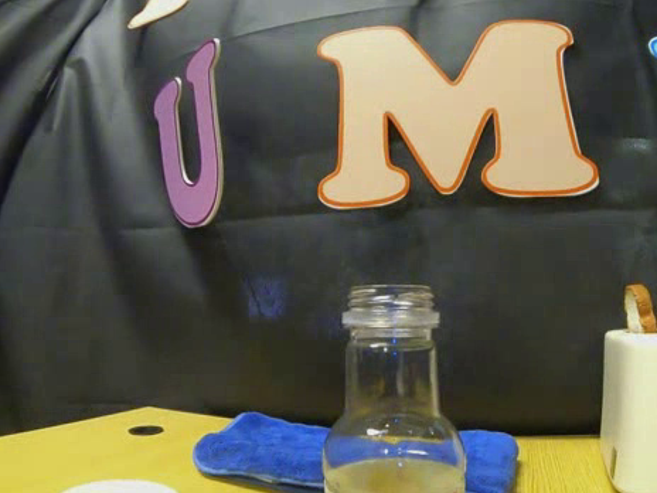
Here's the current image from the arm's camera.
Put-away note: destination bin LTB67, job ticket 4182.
distance camera the surface at (402, 104)
Use a full sentence. Judging by eye, the surface at (402, 104) is 0.649 m from the camera.
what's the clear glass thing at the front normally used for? It's a bottle, normally used for holding liquids.
What's the depth of the surface at (513, 319) in this frame? Use a full sentence. The z-distance from the camera to the surface at (513, 319) is 0.561 m.
Would you say the surface at (579, 473) is behind the surface at (121, 98), depth-wise, from the camera's view? True or false? False.
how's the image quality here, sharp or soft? It's a bit soft and low-res, but the main shapes are still clear.
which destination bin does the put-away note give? The destination bin is LTB67.
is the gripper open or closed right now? Can't tell, no gripper fingers or jaws are visible in this photo.
Judge whether the folded blue cloth at (306, 454) lies more than 0.3 m away from the camera. True or false? True.
